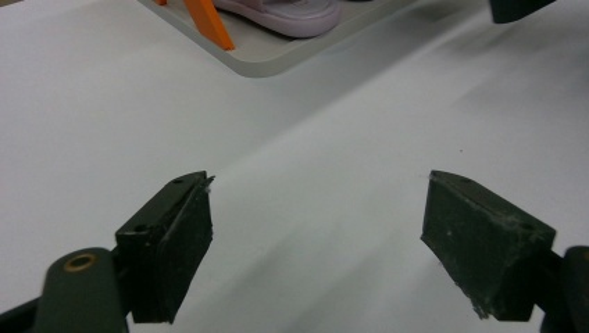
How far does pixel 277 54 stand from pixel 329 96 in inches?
1.90

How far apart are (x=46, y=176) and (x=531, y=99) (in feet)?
0.93

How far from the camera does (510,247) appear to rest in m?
0.06

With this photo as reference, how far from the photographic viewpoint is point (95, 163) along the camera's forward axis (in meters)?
0.17

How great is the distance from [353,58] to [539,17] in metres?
0.17

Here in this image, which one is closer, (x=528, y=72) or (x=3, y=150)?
(x=3, y=150)

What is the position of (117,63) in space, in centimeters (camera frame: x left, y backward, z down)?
(13.5, -22.9, -7.9)

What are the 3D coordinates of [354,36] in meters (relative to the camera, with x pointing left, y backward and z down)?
(-0.048, -0.237, -0.103)

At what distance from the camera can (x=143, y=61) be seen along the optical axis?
22.9 cm

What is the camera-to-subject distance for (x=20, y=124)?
189 mm

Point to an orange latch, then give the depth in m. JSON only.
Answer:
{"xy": [209, 24], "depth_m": 0.206}

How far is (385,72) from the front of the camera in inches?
8.10

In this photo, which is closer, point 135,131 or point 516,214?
point 516,214

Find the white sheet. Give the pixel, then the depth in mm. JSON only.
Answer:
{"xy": [313, 139], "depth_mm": 169}

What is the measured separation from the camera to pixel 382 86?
0.644 ft

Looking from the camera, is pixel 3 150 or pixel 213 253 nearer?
pixel 213 253

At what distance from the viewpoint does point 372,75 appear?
204 millimetres

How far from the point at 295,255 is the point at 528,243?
84 mm

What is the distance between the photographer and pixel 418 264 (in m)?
0.12
